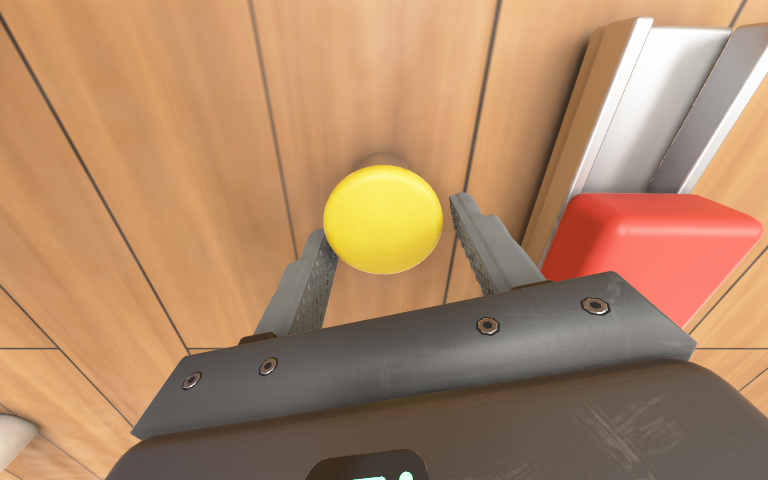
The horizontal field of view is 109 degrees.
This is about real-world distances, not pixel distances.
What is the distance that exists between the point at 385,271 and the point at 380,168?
0.050 m

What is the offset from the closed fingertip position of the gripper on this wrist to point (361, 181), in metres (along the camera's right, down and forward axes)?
(-0.013, -0.016, -0.043)

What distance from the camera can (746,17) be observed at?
136 millimetres

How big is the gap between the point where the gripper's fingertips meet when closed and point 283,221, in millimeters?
85

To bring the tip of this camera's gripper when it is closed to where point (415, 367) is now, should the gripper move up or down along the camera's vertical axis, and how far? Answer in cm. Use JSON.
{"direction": "down", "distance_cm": 3.2}

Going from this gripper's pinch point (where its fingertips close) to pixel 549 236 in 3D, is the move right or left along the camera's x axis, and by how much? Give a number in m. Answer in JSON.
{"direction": "right", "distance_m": 0.092}

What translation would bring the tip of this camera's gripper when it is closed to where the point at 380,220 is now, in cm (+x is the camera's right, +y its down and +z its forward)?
(-0.5, -0.1, -3.4)

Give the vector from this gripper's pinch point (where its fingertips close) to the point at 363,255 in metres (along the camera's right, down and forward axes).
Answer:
(-0.013, 0.014, -0.024)

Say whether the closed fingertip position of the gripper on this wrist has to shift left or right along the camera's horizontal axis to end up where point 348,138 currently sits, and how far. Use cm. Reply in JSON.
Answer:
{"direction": "left", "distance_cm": 2.5}

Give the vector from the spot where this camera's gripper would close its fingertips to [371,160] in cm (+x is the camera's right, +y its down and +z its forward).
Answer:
(-1.1, -3.8, 0.3)

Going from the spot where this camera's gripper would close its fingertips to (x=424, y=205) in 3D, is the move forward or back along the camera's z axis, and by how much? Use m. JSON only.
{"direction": "back", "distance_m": 0.037}

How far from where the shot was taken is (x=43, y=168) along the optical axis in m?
0.171

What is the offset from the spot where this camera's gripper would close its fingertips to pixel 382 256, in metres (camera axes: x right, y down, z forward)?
(-0.004, 0.015, -0.024)

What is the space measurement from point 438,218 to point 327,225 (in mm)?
49

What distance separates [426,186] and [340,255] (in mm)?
50

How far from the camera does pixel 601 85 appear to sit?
0.402 ft

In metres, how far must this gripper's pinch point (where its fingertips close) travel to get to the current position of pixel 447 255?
0.075

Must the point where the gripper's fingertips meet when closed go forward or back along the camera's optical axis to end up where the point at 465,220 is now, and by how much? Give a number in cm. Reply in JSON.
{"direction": "back", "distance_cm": 3.5}

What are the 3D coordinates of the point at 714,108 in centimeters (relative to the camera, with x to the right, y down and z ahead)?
(15.5, -6.2, 12.9)

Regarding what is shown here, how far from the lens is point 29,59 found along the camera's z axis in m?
0.141
